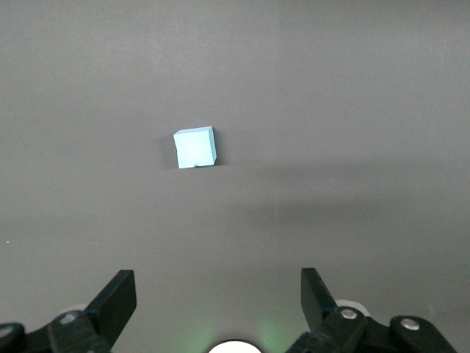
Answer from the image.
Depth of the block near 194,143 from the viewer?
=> It's about 47.5 centimeters away.
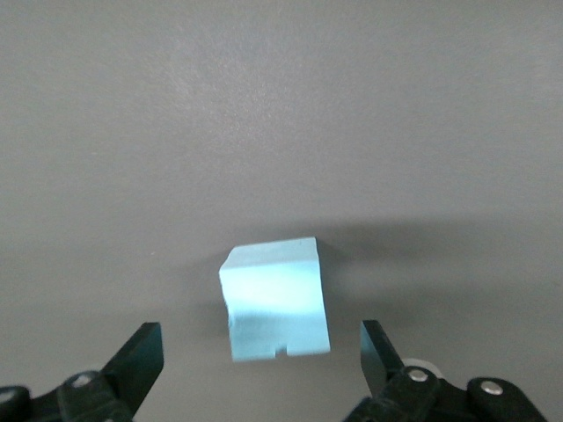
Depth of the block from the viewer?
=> It's about 20.1 centimeters away.
